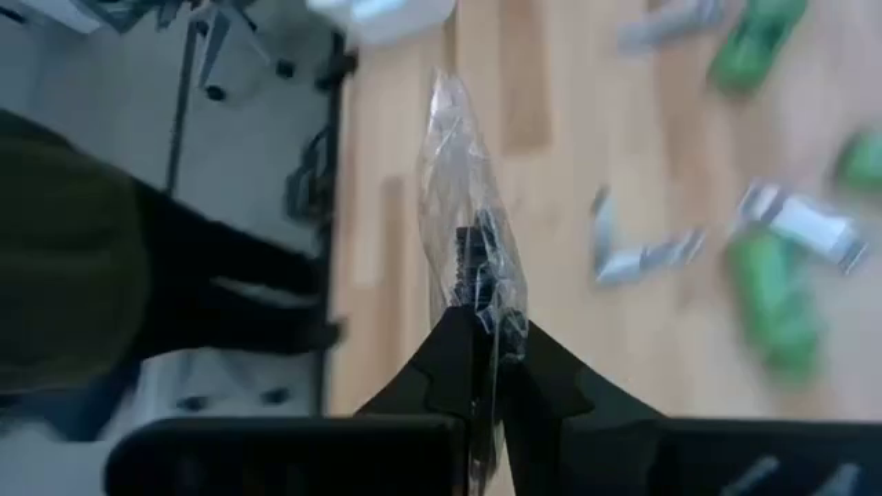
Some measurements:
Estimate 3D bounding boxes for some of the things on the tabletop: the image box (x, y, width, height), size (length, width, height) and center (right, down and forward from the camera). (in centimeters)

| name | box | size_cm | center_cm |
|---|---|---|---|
| green toy car | [726, 227, 95, 156] | [10.0, 4.7, 2.8] | [22.5, 3.8, 30.2] |

